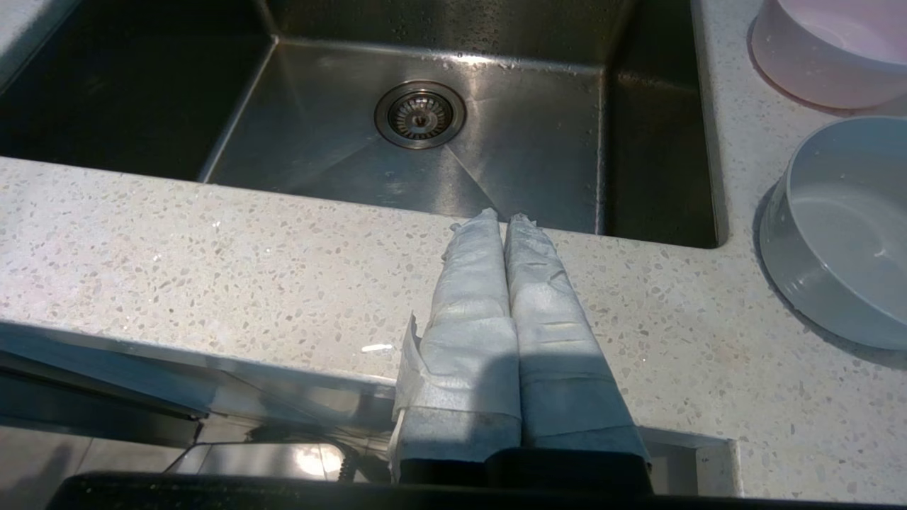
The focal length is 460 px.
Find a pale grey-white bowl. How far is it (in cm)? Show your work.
Pixel: (843, 227)
Opposite edges: (830, 125), (830, 333)
Size in the image = 333 - 125 = 208 px
Actual size ~ 10.6 cm
Distance = focal length * actual size / size in the image = 460 * 10.6 / 208 = 23.4 cm
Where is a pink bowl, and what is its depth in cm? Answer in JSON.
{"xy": [832, 49], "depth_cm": 26.7}
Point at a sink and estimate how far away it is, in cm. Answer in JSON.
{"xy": [425, 163], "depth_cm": 57.0}
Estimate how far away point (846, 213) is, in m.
0.26
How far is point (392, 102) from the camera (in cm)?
61.3
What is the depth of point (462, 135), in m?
0.59
